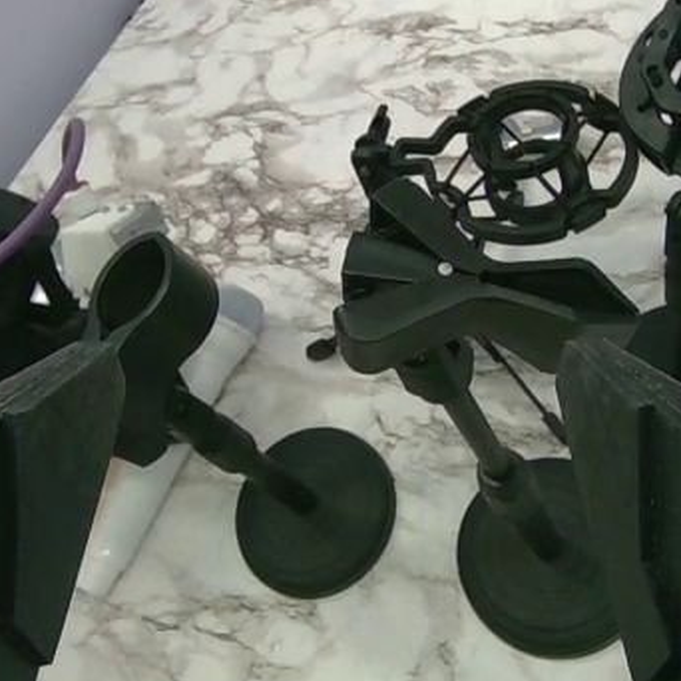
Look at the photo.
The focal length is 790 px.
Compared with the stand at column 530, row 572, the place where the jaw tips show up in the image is higher.
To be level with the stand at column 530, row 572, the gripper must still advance 65 millimeters.
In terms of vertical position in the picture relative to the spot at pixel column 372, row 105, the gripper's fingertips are further down.
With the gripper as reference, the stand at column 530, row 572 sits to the right.
